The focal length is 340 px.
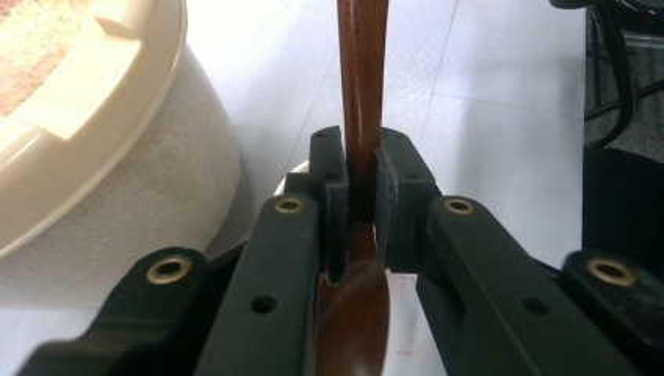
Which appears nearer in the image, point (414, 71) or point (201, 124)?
point (201, 124)

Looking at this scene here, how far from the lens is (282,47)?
31.7cm

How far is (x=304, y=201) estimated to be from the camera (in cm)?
8.3

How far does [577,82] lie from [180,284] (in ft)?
1.012

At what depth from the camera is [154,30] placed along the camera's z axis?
0.404 feet

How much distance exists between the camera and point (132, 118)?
4.59 inches

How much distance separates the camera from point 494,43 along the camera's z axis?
11.30 inches

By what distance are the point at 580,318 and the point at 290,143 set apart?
23.4 cm

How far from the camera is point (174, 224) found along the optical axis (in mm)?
177

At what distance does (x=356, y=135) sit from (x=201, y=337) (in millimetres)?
65

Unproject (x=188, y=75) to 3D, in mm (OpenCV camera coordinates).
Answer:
(-71, -56, 167)

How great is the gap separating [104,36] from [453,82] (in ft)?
0.787

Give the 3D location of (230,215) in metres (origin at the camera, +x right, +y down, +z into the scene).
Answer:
(-0.073, 0.020, 0.247)

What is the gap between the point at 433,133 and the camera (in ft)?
0.835

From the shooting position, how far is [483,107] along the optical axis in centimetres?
26.0

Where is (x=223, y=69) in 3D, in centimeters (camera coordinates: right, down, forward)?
(-10.1, -11.0, 31.4)

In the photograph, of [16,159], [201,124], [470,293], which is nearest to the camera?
[470,293]

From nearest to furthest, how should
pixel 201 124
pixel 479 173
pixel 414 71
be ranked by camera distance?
pixel 201 124 → pixel 479 173 → pixel 414 71

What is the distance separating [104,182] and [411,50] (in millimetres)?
255

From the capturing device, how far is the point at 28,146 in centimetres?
9.7

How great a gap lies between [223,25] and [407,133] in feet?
0.740

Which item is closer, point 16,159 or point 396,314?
point 16,159

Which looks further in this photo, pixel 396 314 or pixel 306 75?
pixel 306 75
